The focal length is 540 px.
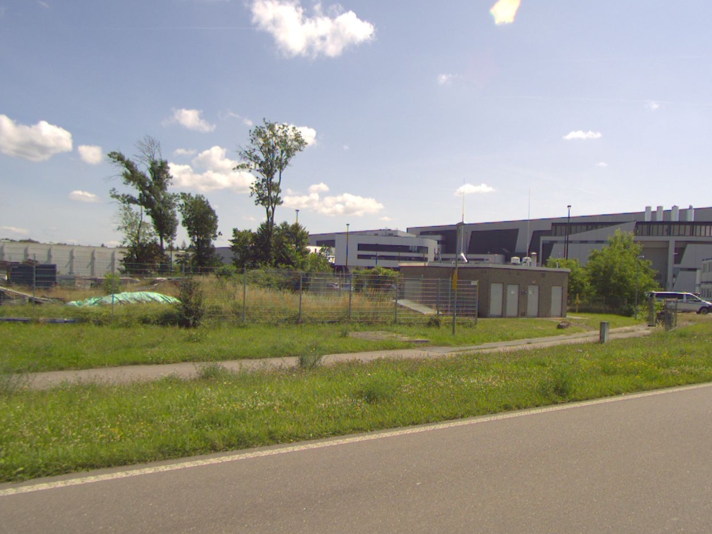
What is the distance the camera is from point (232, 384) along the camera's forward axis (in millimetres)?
8287

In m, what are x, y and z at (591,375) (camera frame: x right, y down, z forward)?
(3.88, 1.72, 9.06)

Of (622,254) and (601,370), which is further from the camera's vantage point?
(622,254)

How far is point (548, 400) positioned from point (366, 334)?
1341 centimetres

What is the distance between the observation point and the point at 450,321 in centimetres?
2745

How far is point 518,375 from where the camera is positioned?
8588 millimetres

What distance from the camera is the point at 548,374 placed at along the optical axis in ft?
27.5

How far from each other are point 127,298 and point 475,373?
681 inches

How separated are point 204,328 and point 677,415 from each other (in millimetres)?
14902

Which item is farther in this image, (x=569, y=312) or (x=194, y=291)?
(x=569, y=312)

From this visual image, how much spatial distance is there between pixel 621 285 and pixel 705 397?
4468 cm

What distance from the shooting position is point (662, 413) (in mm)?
6860

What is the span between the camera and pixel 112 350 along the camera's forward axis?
14477 mm

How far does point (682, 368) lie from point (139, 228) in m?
76.2

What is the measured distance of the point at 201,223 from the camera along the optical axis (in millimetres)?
74568

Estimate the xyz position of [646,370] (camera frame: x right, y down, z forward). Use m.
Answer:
(5.00, 1.72, 9.48)

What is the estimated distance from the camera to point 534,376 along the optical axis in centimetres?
823

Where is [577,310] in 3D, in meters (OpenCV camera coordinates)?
(16.44, 3.16, 41.02)

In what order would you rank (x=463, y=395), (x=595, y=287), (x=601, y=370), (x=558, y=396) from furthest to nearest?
(x=595, y=287) → (x=601, y=370) → (x=558, y=396) → (x=463, y=395)

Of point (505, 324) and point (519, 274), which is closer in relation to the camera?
point (505, 324)

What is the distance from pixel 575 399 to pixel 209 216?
7295 cm

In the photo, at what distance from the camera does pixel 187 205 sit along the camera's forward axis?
246 ft

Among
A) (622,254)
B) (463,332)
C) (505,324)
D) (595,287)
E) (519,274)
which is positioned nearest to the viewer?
(463,332)
